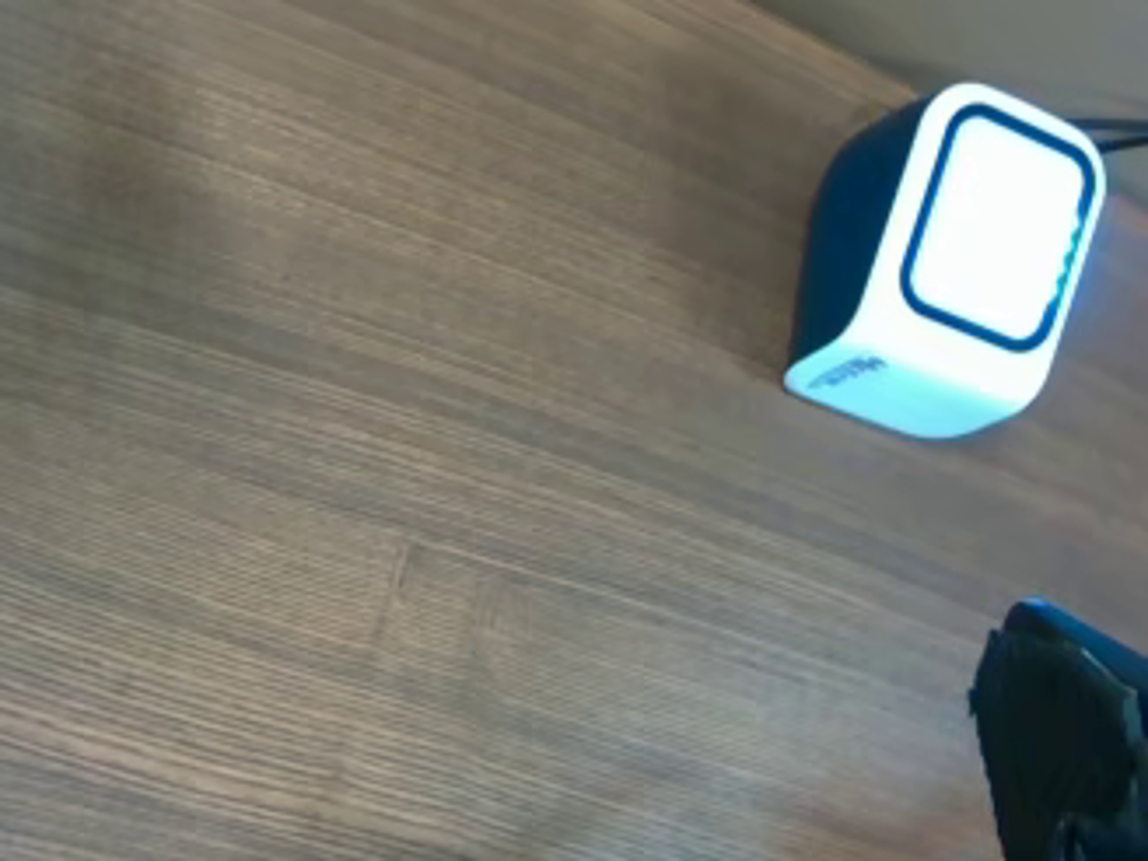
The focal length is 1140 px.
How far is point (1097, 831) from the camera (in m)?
0.08
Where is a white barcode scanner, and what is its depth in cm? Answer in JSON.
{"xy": [953, 225], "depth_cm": 42.6}
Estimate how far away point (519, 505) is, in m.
0.42
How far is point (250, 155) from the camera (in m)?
0.43
